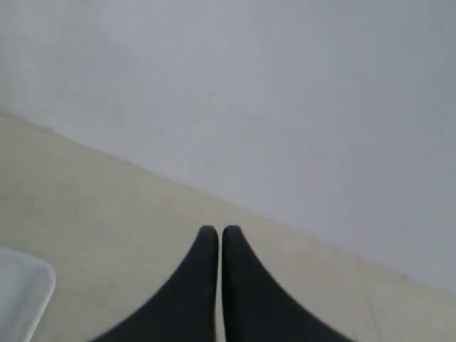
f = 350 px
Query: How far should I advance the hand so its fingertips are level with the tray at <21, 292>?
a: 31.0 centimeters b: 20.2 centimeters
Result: b
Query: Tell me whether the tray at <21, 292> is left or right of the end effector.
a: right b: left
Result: b
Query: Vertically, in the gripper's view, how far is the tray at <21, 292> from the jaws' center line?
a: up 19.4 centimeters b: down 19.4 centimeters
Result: b
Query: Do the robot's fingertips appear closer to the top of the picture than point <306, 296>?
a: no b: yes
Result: b
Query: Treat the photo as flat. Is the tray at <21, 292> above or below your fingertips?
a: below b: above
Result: a
